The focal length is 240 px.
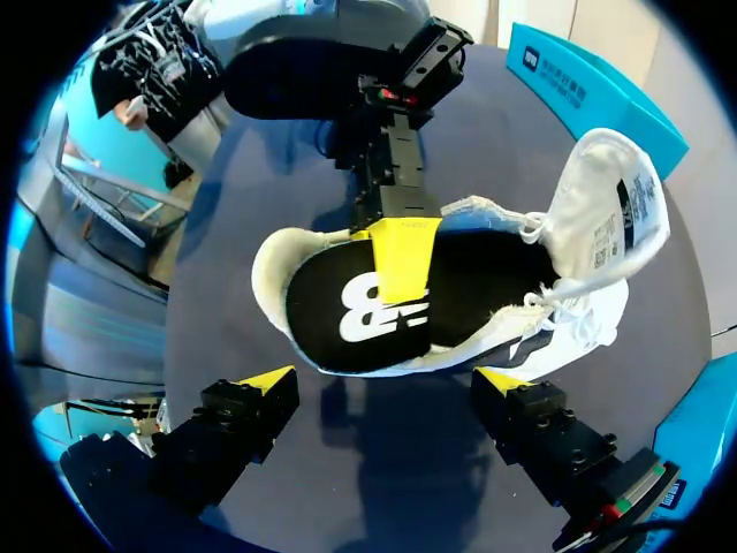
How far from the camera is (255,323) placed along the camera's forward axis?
0.213 m

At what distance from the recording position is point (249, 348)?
0.674 ft

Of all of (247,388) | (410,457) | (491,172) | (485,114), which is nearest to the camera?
(247,388)

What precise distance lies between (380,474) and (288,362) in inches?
5.08

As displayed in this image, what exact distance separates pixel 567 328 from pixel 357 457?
19.0 cm

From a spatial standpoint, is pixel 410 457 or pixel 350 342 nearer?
pixel 350 342

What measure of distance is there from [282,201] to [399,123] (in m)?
0.216

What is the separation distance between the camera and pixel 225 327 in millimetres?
215

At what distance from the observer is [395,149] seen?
83mm

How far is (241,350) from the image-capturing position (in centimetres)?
20.6

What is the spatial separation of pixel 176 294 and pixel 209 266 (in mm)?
72

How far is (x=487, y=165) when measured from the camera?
243 mm

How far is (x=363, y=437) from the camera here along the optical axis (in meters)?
0.172

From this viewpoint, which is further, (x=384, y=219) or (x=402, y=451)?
(x=402, y=451)

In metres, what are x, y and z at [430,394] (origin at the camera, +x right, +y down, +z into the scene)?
(0.036, 0.089, 0.179)

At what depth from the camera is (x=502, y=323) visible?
0.085 m

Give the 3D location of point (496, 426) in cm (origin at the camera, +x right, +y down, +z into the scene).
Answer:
(4.3, 5.5, 7.5)
